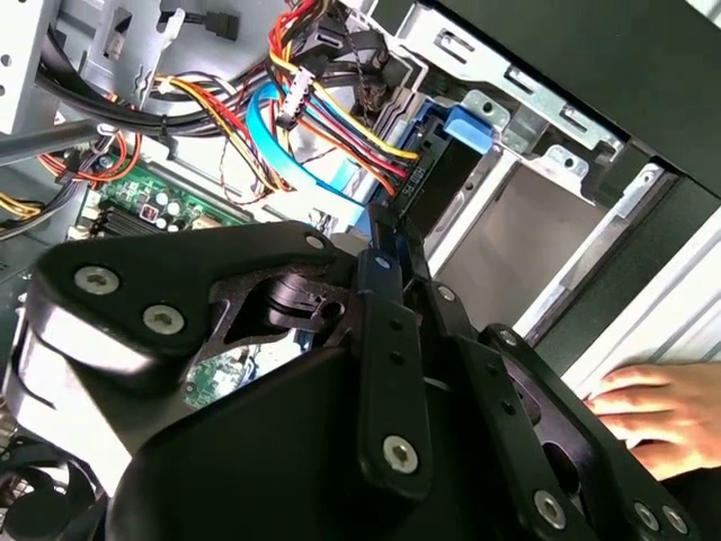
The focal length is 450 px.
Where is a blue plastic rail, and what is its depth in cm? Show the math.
Position in the image: (464, 124)
Opposite edges: (447, 115), (492, 144)
Span in the image = sqrt((492 - 447)^2 + (144 - 115)^2) = 54 px
True span: about 1.8 cm
Depth = focal length * true span / span in the image = 450 * 1.8 / 54 = 15.0 cm
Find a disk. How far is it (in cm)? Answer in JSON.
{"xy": [435, 179], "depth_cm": 16.3}
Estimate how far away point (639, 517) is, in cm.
7.7
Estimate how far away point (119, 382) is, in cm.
6.8
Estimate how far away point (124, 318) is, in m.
0.066
